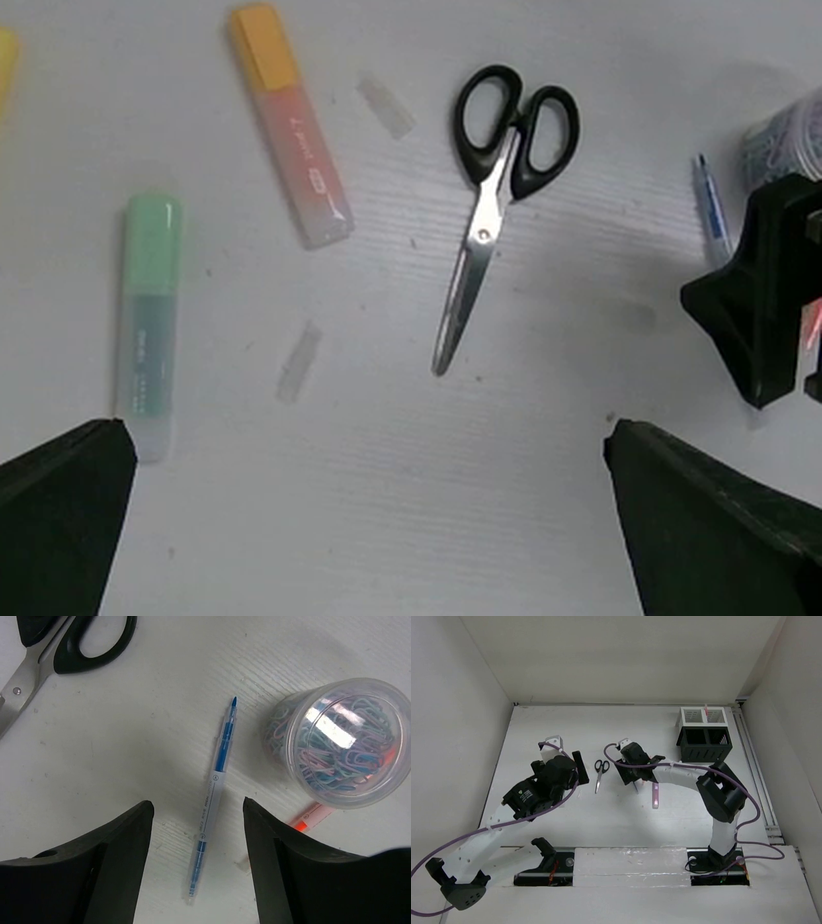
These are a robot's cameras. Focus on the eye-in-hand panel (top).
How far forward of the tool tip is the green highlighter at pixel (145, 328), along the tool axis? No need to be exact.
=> It's 146 millimeters.
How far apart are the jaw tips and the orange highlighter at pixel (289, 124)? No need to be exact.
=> Around 259 millimeters to the orange highlighter at pixel (289, 124).
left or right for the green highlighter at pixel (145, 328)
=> For the green highlighter at pixel (145, 328), it's left.
